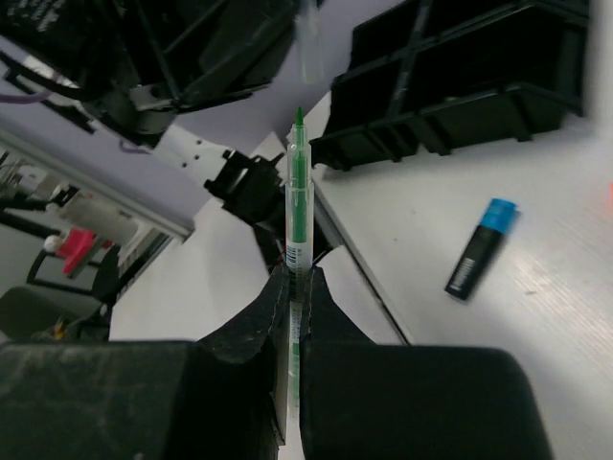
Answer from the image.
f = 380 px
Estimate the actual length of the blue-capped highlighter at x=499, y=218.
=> 0.104 m.
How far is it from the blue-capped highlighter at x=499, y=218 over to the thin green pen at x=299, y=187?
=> 0.290 m.
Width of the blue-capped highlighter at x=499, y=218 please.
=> 0.025 m.
